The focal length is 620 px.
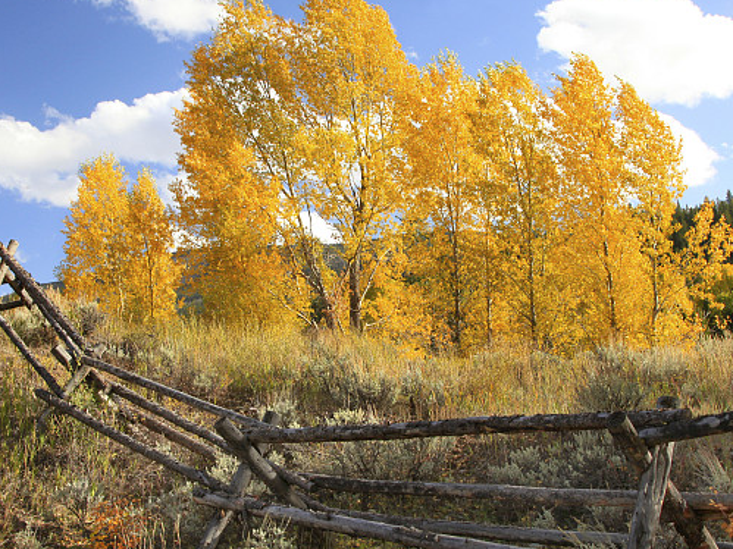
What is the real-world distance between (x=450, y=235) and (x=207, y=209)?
253 inches

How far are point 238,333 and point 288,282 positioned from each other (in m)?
4.71

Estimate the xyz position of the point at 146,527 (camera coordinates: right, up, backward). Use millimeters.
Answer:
(-2063, -2368, -5560)

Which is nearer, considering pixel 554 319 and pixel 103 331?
pixel 103 331

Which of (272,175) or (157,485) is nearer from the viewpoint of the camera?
(157,485)

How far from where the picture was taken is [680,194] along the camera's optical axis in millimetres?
15535

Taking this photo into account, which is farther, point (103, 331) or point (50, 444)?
point (103, 331)

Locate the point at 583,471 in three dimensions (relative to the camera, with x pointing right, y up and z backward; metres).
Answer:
(2.09, -1.90, -5.89)

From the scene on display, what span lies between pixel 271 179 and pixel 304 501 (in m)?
10.9

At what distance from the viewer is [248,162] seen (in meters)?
14.9

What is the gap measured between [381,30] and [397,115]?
205cm

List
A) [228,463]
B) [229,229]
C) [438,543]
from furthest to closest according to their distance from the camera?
[229,229]
[228,463]
[438,543]

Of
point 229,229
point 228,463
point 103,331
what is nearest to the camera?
point 228,463

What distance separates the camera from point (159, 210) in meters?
20.4

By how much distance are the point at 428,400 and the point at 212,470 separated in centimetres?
306

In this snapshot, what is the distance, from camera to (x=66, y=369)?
8.09 metres

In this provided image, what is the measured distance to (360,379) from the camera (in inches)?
327

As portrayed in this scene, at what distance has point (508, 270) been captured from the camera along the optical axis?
1694 centimetres

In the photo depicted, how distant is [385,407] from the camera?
811cm

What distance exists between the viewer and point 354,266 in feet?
51.0

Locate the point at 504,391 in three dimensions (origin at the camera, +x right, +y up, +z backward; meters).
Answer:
(1.78, -1.51, -7.95)

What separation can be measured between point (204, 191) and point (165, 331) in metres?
5.94

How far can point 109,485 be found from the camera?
6.49m
